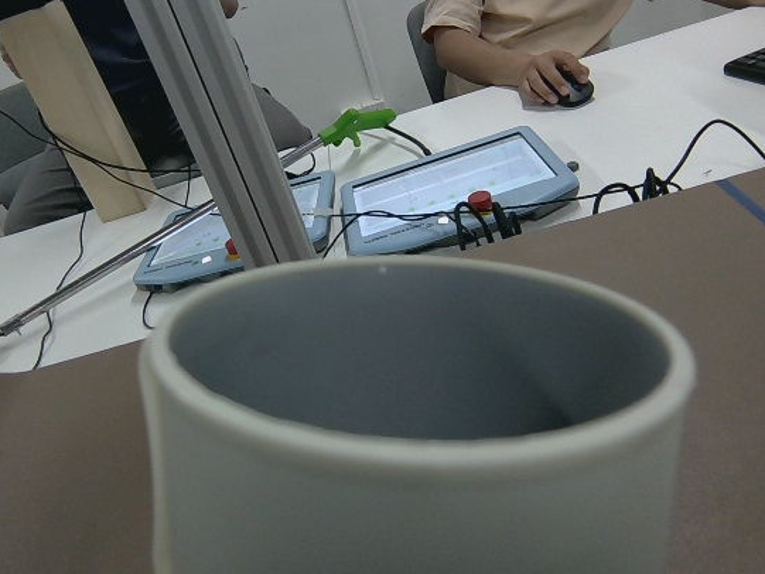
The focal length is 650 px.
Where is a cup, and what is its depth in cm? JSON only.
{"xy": [388, 414], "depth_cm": 14.8}
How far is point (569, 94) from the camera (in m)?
1.056
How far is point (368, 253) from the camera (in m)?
0.817
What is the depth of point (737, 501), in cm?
34.4
